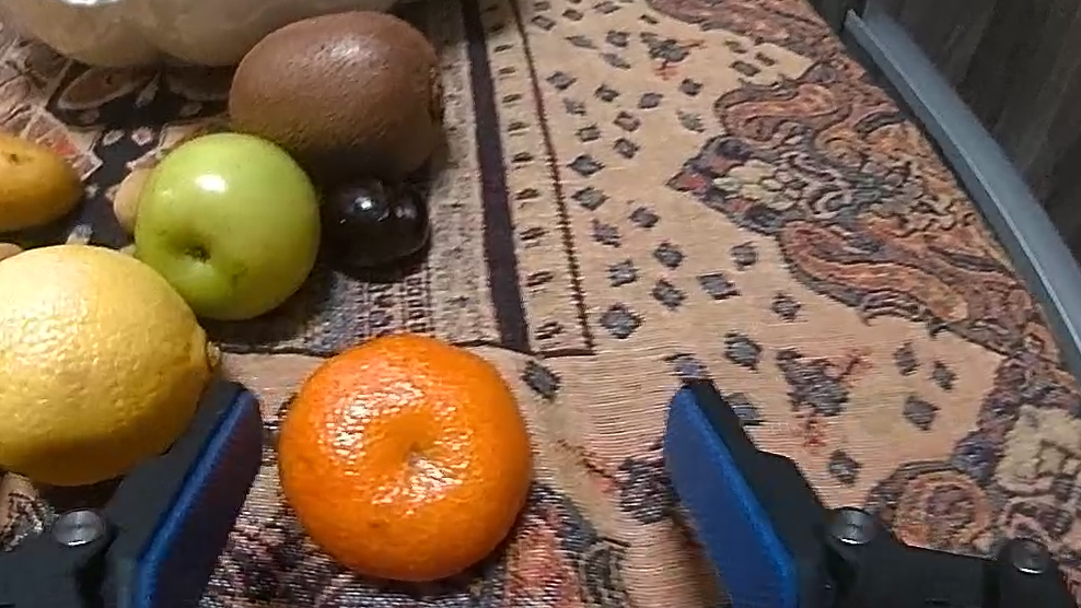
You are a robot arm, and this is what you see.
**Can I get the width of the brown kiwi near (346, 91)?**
~6.2 cm

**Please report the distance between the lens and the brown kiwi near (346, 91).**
~17.5 cm

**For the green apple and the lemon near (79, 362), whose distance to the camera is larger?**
the green apple

